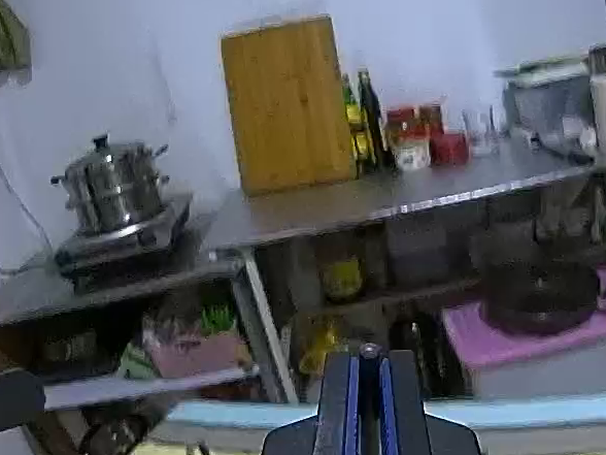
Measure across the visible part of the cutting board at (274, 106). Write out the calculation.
Real size ≈ 31.5 cm
Opposite edges: (230, 114), (343, 96)
Apparent size = √((343 - 230)² + (114 - 96)²) = 114 px
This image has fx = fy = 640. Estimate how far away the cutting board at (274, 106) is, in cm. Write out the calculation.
Depth = focal length × real size / apparent size = 640 × 31.5 / 114 = 176.8 cm
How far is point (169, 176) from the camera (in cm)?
175.5
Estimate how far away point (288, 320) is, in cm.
165.8
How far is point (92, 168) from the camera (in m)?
1.41
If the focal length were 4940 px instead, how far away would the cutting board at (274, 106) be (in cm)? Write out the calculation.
Depth = focal length × real size / apparent size = 4940 × 31.5 / 114 = 1365.0 cm
